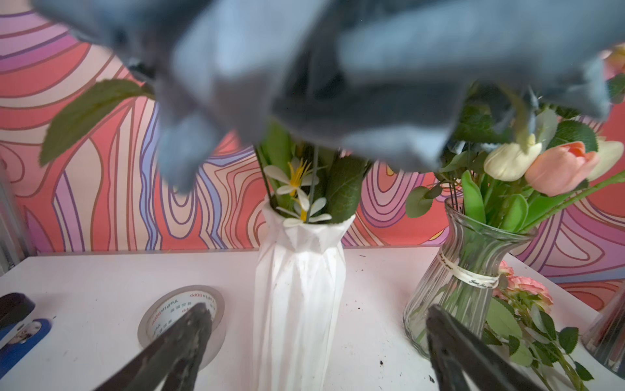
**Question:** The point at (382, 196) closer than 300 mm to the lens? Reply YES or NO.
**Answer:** NO

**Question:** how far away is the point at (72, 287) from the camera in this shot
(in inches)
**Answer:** 13.7 in

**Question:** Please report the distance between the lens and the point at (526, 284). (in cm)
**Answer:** 41.1 cm

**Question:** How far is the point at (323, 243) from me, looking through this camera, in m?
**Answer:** 0.149 m

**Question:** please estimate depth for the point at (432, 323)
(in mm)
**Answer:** 86 mm

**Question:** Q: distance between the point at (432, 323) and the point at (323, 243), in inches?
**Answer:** 3.0 in

